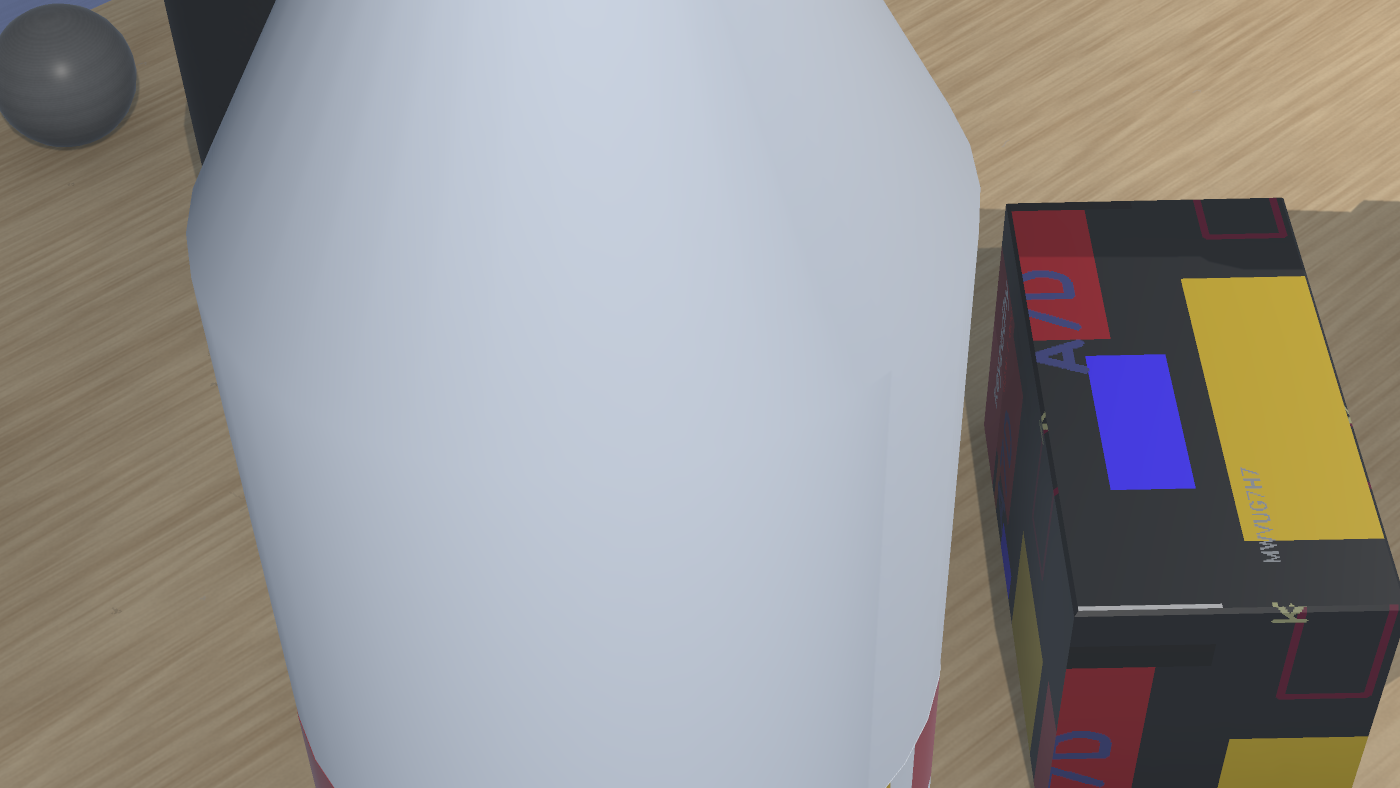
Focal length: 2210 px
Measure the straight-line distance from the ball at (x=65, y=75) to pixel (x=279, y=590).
0.378 m.
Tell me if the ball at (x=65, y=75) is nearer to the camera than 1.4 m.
Yes.
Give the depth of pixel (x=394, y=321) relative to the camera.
0.215 m.
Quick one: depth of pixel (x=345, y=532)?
0.233 m.
